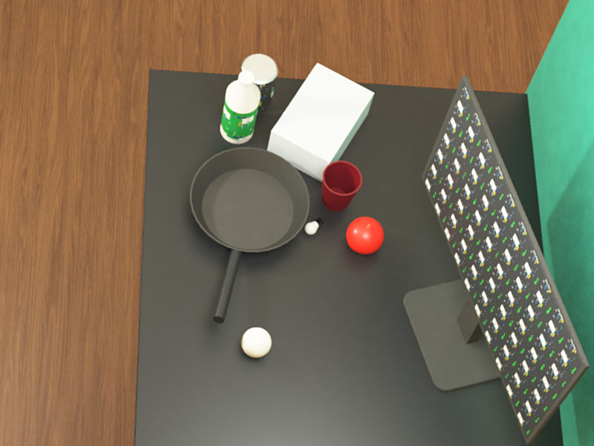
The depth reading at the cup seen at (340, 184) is 3.10 m.
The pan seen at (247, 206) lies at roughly 3.06 m from the camera.
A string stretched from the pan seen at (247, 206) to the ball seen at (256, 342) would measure 0.33 m.
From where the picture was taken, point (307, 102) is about 3.11 m away.
